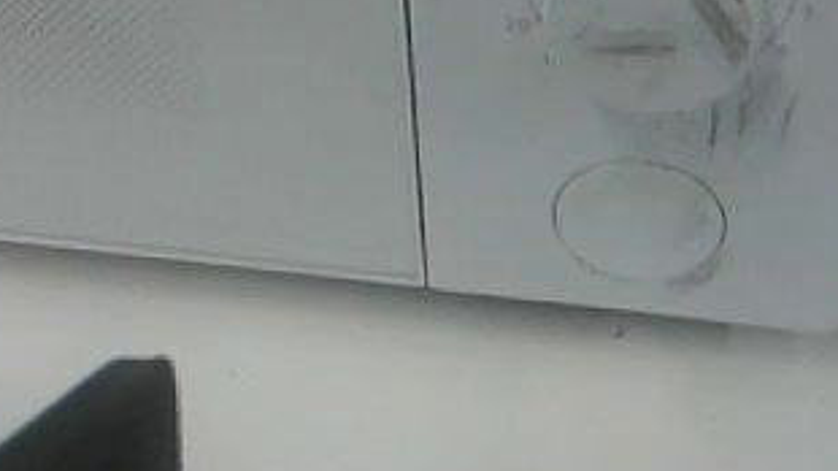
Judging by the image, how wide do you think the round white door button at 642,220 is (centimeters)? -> 3.4 centimeters
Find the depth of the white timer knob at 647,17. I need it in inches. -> 8.8 inches
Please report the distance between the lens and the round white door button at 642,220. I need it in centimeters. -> 27.8 centimeters
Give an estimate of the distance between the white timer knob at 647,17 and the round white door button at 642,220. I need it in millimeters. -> 67 millimeters
